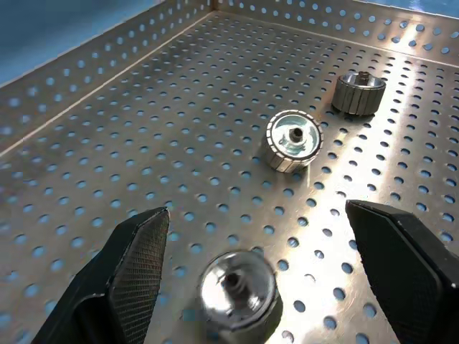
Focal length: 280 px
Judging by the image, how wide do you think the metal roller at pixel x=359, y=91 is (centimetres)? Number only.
3.9
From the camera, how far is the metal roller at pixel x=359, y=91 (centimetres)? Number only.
23.5
